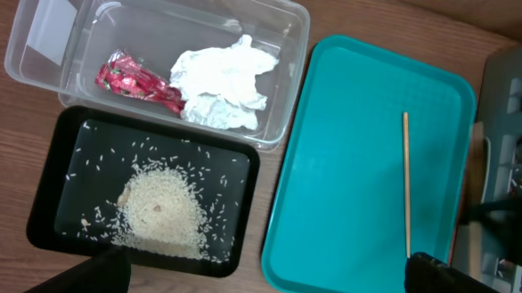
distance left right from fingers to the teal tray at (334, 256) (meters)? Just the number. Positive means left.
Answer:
-0.104
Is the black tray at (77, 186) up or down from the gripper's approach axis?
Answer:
down
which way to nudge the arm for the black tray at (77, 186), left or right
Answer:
left
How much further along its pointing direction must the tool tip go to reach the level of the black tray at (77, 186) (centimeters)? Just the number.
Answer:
27.4
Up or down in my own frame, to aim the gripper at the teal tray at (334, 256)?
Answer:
down
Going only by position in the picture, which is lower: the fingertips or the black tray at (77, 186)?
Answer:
the fingertips
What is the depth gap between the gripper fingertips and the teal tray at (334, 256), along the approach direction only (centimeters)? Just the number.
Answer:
27.4
